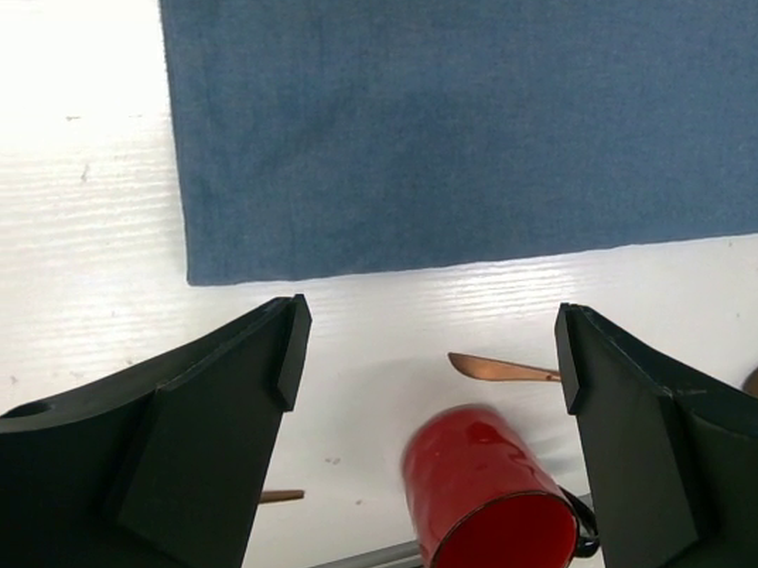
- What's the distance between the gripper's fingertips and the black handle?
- Estimated at 26.8 cm.
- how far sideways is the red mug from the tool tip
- Approximately 3.3 cm to the right.
